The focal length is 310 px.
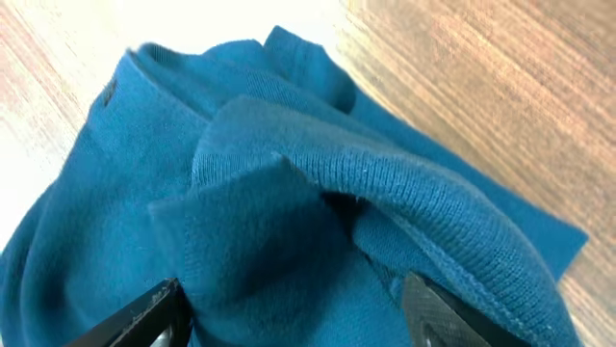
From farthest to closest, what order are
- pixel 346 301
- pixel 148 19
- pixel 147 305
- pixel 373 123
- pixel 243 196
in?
1. pixel 148 19
2. pixel 373 123
3. pixel 346 301
4. pixel 243 196
5. pixel 147 305

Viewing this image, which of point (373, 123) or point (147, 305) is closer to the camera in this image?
point (147, 305)

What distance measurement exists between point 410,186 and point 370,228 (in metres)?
0.038

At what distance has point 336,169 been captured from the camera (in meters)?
0.094

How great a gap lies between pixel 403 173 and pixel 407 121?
104 mm

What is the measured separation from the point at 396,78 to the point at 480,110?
51mm

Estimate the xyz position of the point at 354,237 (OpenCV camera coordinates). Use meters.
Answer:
(0.020, 0.026, 0.126)

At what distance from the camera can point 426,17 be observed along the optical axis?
19.0 cm

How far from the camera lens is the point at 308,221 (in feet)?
0.368

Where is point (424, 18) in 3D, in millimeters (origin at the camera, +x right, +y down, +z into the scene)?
(74, -94, 190)

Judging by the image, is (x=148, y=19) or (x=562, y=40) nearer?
(x=562, y=40)

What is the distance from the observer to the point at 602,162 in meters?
0.164

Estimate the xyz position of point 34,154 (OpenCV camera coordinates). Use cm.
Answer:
(-19.5, -1.3, 22.3)

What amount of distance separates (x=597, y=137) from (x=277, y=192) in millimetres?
180

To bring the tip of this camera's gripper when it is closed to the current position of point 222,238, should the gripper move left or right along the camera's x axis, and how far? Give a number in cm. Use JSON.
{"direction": "left", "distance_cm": 2.4}

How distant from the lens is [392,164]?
90 millimetres

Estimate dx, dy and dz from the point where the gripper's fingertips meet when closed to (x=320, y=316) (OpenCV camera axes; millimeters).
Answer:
(6, 23, 30)

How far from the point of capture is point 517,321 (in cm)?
7.8

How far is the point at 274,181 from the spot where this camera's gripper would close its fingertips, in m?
0.034

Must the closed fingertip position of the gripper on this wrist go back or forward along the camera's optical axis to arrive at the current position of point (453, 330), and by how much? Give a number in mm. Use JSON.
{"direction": "back", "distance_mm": 28}

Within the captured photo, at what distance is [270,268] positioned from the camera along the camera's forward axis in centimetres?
10.7

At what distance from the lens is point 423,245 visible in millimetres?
92

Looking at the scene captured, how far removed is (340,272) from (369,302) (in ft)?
0.058

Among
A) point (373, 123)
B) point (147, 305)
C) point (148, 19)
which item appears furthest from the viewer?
point (148, 19)

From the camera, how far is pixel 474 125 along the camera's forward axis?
0.177 m

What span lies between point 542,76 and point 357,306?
16.4 cm

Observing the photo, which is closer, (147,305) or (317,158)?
(147,305)
